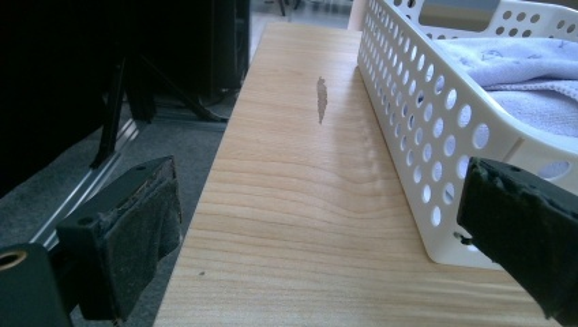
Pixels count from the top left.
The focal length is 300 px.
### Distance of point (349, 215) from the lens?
16.6 cm

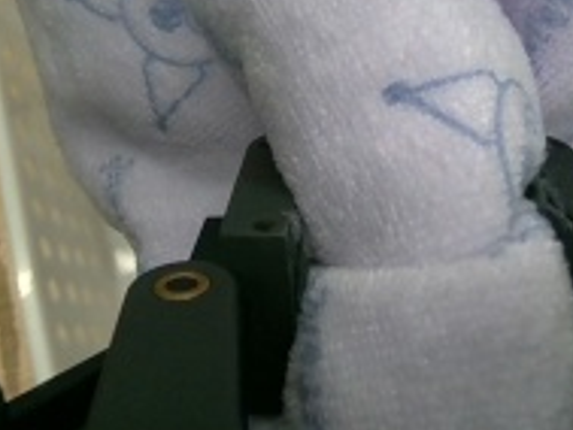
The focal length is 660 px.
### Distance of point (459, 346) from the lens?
7.5 cm

